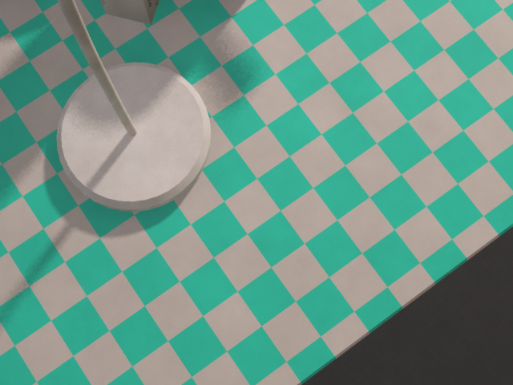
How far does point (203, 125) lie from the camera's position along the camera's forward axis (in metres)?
0.498

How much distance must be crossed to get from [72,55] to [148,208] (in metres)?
0.147

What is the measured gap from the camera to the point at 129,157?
0.492 metres

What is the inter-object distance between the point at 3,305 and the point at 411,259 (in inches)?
12.19

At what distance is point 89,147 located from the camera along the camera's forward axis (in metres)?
0.494

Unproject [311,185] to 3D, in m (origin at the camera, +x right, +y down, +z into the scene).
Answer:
(0.043, -0.005, 0.506)

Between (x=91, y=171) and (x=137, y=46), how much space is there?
11.6 cm

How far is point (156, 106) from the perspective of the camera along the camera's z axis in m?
0.502

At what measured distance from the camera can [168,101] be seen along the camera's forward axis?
0.503 meters

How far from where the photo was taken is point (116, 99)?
422 millimetres

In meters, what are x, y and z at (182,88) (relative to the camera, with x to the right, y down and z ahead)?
(-0.058, -0.081, 0.505)

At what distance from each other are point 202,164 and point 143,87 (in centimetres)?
7.7

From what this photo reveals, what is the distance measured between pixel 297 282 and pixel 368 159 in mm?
112

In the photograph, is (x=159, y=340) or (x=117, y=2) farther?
(x=117, y=2)

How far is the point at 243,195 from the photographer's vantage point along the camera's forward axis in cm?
50.4

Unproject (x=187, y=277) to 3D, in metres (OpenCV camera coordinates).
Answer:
(-0.052, 0.065, 0.490)

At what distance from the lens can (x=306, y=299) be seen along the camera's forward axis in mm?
487

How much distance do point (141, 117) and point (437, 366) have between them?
854 millimetres

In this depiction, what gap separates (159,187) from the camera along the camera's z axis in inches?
19.18
